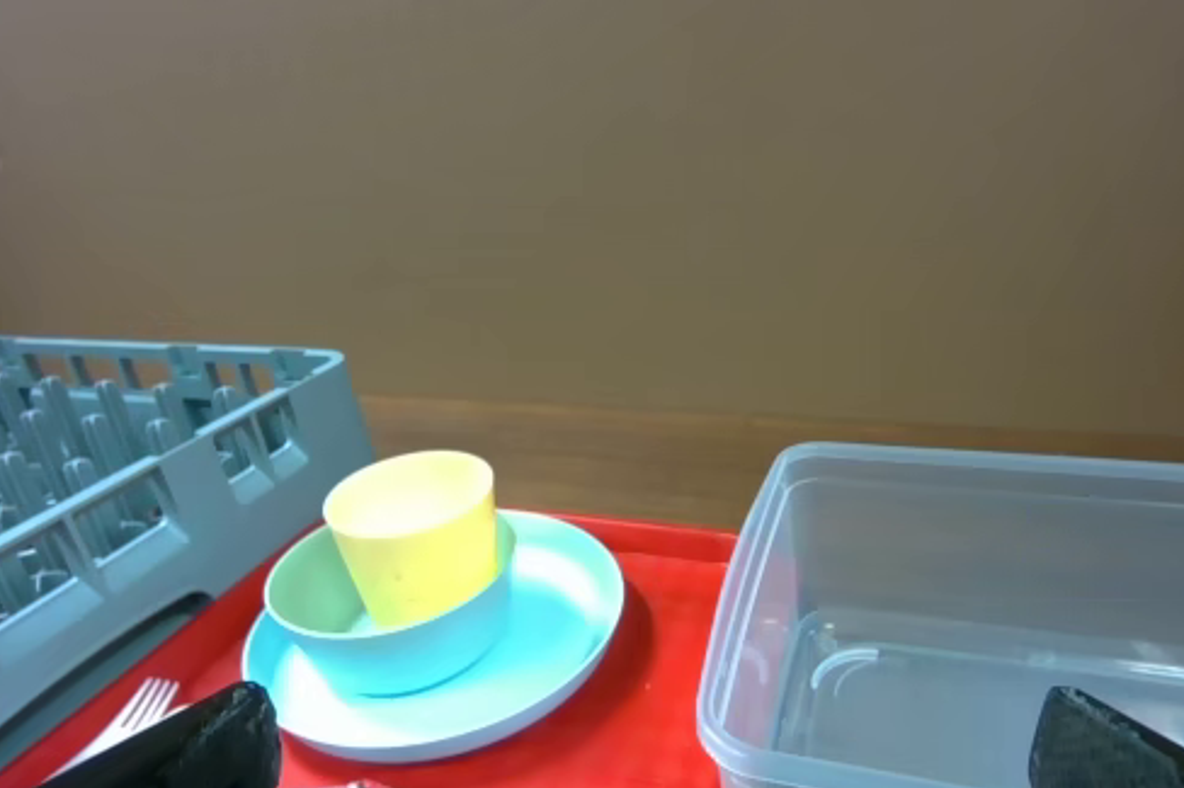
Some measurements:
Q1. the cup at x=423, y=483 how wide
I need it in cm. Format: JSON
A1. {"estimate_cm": 6.9}

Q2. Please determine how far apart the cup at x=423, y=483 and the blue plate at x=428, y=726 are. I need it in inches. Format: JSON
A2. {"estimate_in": 4.3}

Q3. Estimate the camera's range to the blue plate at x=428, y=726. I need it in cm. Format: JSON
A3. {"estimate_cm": 33.7}

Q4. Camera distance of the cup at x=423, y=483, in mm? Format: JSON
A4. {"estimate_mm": 372}

